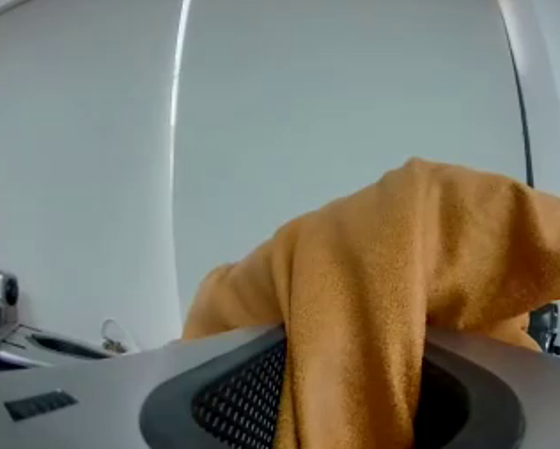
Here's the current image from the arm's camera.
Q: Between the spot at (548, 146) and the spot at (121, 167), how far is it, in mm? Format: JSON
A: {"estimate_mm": 1898}
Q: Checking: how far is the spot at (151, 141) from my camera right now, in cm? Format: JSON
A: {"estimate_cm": 103}
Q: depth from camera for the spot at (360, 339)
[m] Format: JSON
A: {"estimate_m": 0.09}
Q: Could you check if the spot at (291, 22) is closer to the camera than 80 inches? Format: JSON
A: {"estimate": true}
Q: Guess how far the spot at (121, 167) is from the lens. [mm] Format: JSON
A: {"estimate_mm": 1047}
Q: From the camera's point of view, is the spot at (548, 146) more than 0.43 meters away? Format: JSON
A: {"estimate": true}
